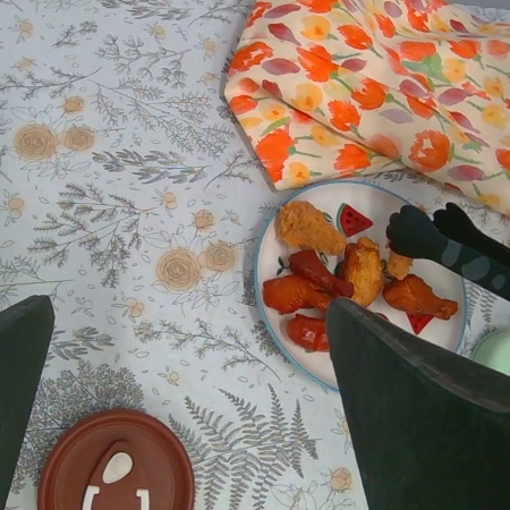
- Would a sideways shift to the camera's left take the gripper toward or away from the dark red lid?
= toward
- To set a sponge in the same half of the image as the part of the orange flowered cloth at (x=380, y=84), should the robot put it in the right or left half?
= right
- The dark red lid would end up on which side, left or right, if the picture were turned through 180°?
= right
